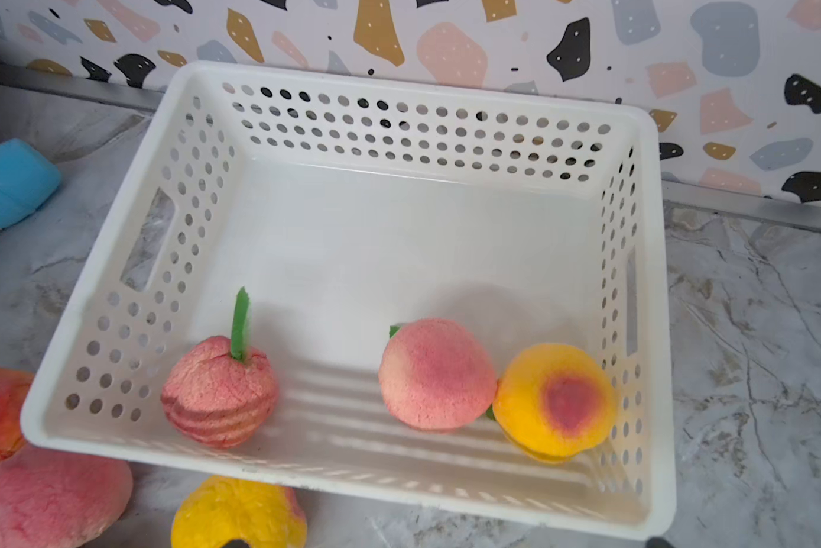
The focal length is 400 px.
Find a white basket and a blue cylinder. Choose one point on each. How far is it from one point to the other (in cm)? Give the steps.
White basket: at (386, 203), depth ≈ 33.9 cm
Blue cylinder: at (7, 181), depth ≈ 30.9 cm
Gap across the image ≈ 28.9 cm
Depth gap = 33.9 - 30.9 = 3.0 cm
Total distance = sqrt(gap across the image^2 + depth gap^2) = sqrt(28.9^2 + 3.0^2) = 29.1 cm
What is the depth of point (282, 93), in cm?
29.5
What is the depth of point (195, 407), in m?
0.233
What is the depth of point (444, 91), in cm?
27.6
